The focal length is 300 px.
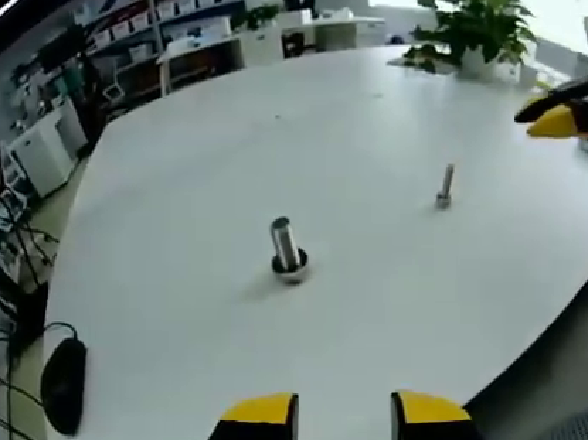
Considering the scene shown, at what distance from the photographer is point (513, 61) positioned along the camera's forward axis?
694mm

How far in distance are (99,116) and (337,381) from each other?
4664mm

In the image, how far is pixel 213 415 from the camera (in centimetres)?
20.3

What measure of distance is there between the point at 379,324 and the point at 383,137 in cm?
34.3

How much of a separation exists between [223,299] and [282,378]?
104 mm

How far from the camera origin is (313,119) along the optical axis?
57.1 centimetres

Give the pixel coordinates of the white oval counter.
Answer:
[435, 300]

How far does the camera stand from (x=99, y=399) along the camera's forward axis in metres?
0.218

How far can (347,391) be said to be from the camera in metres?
0.203

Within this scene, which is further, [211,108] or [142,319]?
[211,108]

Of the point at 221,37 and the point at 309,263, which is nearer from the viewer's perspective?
the point at 309,263

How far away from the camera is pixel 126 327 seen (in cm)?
28.0

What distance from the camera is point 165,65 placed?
8.483 feet

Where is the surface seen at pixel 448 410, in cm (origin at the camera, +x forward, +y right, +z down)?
(7.1, 4.8, 6.0)

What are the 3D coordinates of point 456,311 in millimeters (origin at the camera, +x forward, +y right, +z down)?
(235, 148, 82)

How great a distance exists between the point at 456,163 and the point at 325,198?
0.716 feet

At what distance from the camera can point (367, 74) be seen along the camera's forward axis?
2.623ft

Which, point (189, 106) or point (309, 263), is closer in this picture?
point (309, 263)
